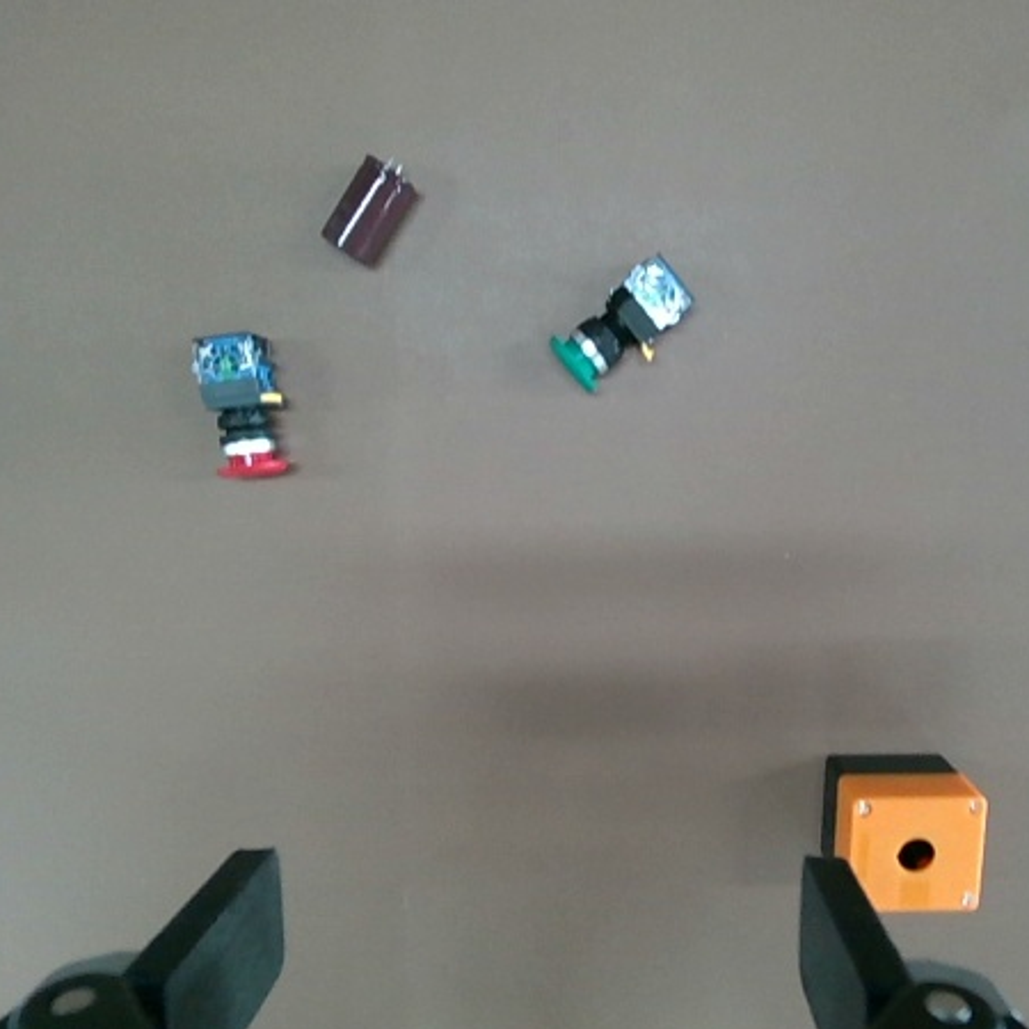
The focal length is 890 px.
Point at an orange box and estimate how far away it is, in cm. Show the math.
Pixel: (904, 817)
Endpoints: (904, 755), (904, 908)
Span in pixels = 908 - 755 = 153 px
Actual span ≈ 9.0 cm
Depth = focal length × actual span / span in pixels = 890 × 9.0 / 153 = 52.4 cm
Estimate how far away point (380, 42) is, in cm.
48.2
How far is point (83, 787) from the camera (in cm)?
56.0
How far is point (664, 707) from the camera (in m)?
0.554
